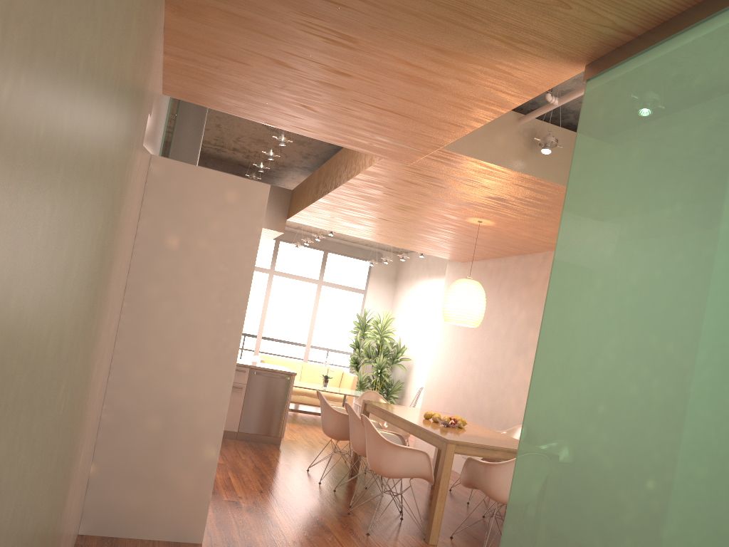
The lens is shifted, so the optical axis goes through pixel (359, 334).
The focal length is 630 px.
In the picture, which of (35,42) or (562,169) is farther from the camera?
(562,169)

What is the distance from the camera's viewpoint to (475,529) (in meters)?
5.46

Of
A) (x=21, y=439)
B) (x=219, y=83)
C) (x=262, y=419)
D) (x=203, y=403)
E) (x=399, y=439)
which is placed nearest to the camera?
(x=21, y=439)

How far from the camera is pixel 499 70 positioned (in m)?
2.57

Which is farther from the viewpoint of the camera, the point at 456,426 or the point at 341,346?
the point at 341,346

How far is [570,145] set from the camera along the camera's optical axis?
4.53 metres

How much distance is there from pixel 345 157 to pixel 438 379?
4144 millimetres

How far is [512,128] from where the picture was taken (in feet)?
14.3

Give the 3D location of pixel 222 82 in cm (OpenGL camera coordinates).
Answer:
(-72, 132, -330)

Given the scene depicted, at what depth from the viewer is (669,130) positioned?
1929mm

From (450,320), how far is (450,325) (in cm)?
298

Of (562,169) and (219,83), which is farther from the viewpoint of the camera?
(562,169)

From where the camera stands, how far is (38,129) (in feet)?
2.72

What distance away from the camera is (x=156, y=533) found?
3.82 m

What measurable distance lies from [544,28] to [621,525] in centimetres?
167

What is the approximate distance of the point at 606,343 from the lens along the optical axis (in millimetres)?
2024

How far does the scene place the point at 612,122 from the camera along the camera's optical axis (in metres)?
2.20

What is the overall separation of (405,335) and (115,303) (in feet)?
31.2

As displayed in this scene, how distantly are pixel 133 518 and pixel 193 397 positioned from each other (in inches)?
31.5

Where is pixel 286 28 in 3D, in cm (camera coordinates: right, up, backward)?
(-30, 125, -256)

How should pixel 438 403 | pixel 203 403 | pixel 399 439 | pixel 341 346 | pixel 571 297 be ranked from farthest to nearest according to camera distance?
pixel 341 346 → pixel 438 403 → pixel 399 439 → pixel 203 403 → pixel 571 297

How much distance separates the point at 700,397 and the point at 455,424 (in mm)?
4073

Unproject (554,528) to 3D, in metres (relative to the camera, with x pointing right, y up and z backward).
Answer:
(0.65, -0.65, -2.10)
